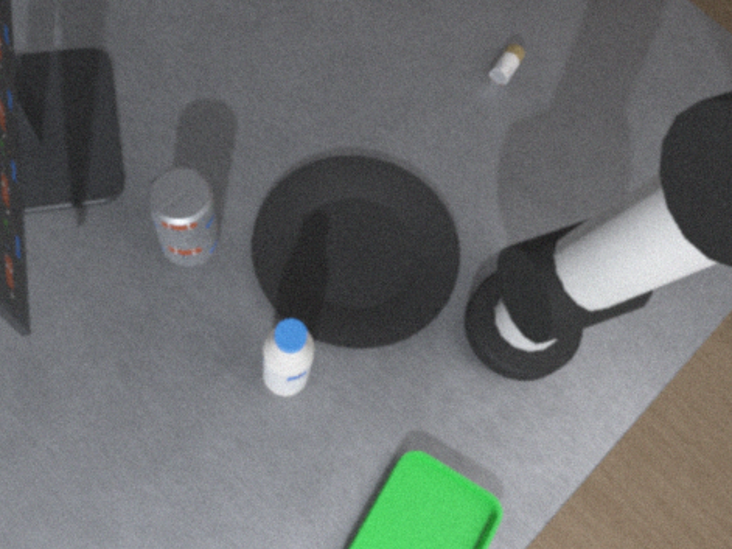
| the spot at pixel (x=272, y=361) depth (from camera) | 70.6 centimetres |
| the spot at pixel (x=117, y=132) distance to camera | 88.7 centimetres |
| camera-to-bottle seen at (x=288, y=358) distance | 69.4 centimetres |
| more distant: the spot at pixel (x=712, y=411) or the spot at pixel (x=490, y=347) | the spot at pixel (x=712, y=411) |
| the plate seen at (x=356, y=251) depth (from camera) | 87.8 centimetres |
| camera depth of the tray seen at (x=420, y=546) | 76.7 centimetres |
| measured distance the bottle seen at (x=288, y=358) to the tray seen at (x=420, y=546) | 25.2 centimetres |
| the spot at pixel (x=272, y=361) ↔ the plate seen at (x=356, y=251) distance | 22.0 centimetres |
